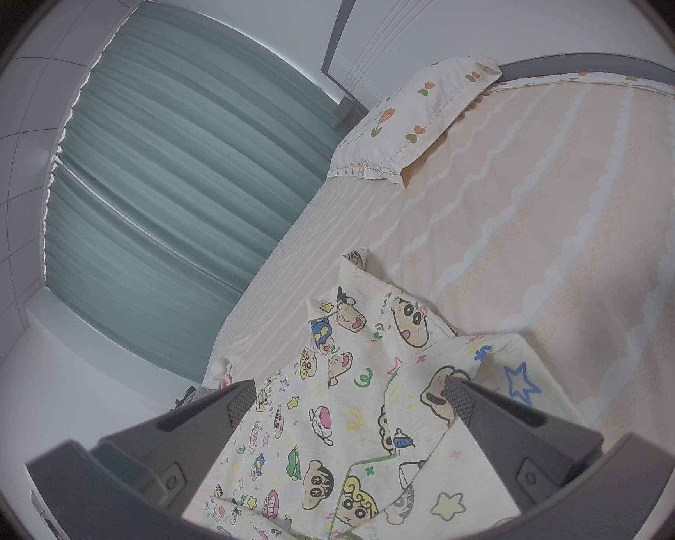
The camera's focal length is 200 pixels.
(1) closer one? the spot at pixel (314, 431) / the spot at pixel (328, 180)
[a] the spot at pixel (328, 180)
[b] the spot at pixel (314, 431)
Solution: [b] the spot at pixel (314, 431)
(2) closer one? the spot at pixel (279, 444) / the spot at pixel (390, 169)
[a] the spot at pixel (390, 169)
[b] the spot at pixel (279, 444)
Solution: [b] the spot at pixel (279, 444)
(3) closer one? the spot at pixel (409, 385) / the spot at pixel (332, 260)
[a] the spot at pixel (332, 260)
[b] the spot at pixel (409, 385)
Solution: [b] the spot at pixel (409, 385)
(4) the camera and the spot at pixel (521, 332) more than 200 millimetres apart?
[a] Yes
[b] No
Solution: [b] No
